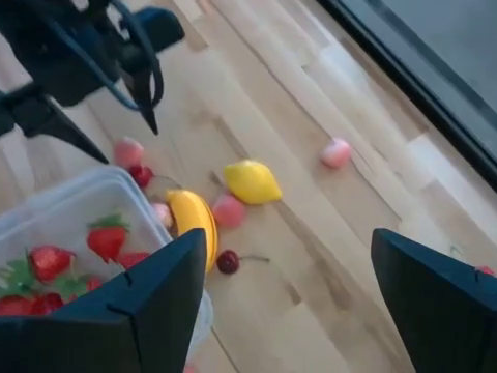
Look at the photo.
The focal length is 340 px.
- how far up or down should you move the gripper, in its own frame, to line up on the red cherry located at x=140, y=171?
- down: 0.051 metres
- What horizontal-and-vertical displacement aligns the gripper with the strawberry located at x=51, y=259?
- left: 0.198 metres, down: 0.106 metres
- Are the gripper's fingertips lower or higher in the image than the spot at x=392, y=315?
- higher
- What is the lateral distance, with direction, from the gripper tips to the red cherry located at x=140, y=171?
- left: 0.140 metres
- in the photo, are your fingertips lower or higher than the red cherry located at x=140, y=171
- lower
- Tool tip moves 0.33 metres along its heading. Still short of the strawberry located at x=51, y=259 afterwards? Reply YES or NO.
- NO
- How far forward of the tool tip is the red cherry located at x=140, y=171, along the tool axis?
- 0.231 metres
